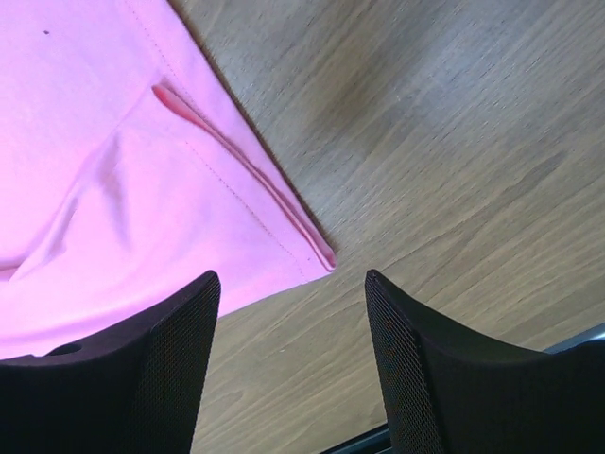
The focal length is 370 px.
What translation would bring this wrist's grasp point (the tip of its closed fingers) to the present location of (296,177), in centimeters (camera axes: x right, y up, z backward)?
(0.1, 4.7, -5.0)

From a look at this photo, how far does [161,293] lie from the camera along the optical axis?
256 mm

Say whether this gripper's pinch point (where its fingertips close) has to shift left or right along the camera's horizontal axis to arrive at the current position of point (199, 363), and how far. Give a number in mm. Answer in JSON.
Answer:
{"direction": "left", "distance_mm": 29}

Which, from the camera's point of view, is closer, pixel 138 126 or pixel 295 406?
pixel 138 126

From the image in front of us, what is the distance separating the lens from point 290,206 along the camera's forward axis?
20.7 cm

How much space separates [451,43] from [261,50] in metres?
0.082

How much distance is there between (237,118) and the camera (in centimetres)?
18.3

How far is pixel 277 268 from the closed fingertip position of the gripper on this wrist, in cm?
8.2

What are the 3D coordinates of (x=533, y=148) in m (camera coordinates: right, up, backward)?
(0.110, 0.039, -0.177)

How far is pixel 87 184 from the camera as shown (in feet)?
0.690

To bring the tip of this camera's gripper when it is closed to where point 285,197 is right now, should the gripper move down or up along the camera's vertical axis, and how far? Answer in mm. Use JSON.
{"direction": "up", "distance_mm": 37}

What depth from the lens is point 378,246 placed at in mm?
218

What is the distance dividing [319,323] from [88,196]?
0.167 meters

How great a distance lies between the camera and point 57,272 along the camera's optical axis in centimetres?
25.5

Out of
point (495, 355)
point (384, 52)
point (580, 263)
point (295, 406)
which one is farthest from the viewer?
point (295, 406)

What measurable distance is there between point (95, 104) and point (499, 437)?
0.210 meters

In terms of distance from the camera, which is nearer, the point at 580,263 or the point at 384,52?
the point at 384,52

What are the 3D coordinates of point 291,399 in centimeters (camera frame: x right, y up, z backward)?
(-1.2, -14.5, -31.4)

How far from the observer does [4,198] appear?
0.225 meters

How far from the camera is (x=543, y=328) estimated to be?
24.1 cm

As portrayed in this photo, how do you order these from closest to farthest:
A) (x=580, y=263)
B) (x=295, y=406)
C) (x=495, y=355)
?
(x=495, y=355) < (x=580, y=263) < (x=295, y=406)

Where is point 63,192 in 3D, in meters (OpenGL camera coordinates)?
(-0.143, 0.022, -0.217)

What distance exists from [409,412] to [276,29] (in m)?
0.154

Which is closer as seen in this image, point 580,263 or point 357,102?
point 357,102

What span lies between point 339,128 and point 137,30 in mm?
101

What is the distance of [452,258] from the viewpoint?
217 mm

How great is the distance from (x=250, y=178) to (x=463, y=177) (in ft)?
0.362
